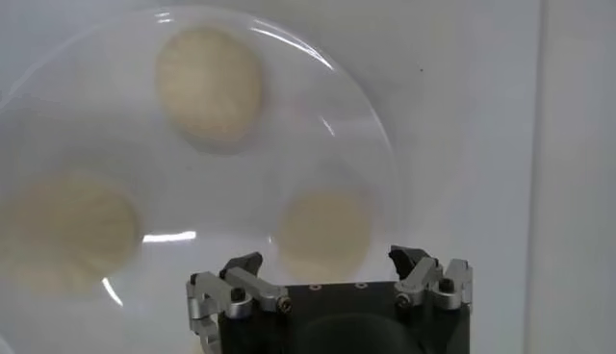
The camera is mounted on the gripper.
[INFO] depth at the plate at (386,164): 30 cm
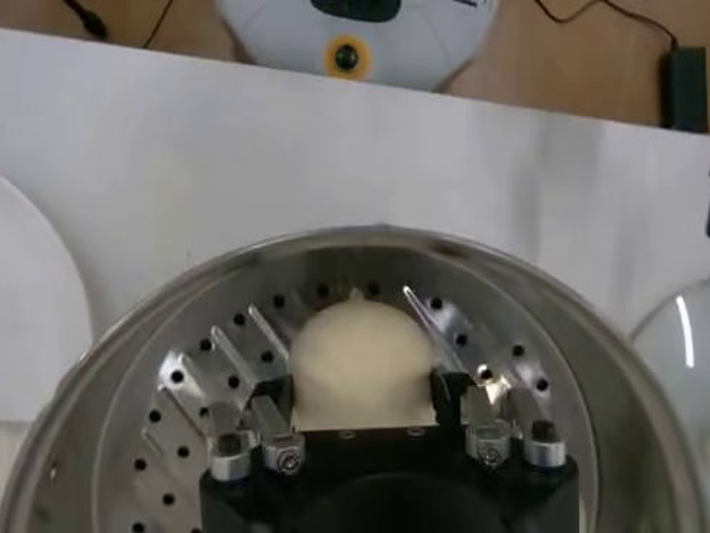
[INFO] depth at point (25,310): 37 cm
